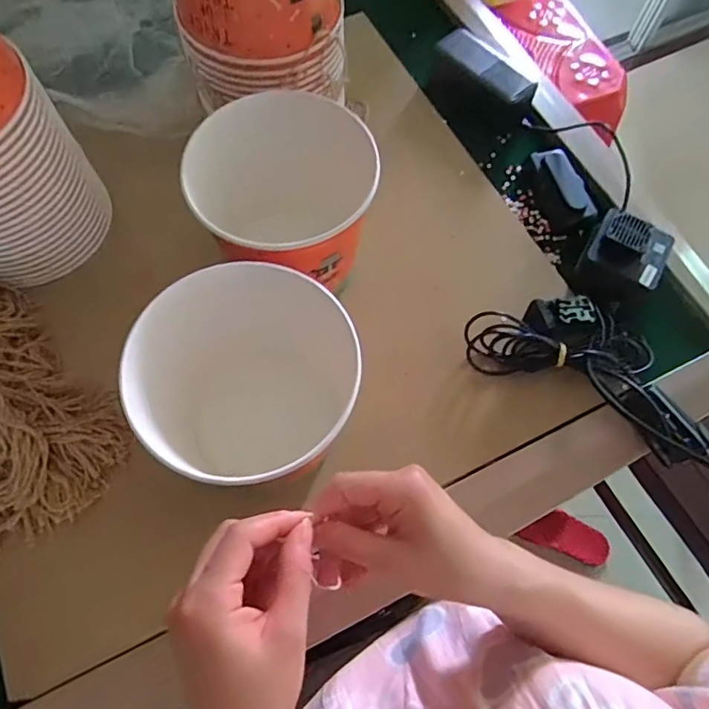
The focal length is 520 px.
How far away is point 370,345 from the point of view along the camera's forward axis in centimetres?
52.0

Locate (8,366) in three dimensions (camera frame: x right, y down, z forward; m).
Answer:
(-0.306, 0.011, 0.461)

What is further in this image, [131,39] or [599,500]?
[599,500]

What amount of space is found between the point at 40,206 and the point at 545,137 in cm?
56.6

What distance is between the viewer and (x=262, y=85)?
513mm

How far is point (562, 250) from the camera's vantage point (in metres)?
0.582

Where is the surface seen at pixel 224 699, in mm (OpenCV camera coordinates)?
(-60, 159, 239)

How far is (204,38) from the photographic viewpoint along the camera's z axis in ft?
1.582

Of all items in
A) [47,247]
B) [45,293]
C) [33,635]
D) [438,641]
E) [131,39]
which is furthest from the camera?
[131,39]

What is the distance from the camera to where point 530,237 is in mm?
573

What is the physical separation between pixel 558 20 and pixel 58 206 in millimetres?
975

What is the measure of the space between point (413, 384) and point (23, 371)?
355mm

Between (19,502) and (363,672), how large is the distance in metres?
0.307

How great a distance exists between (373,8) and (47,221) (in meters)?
0.543

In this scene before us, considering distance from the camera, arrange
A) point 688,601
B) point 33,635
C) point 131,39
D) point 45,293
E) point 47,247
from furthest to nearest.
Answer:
point 688,601 → point 131,39 → point 45,293 → point 47,247 → point 33,635

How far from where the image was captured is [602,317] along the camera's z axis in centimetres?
50.6

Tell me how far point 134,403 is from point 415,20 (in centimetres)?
67.3

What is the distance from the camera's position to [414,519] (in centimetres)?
29.3

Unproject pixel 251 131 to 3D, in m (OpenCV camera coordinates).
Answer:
(-0.092, -0.200, 0.468)

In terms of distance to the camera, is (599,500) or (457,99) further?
(599,500)

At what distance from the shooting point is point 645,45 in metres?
1.960

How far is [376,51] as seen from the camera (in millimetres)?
666
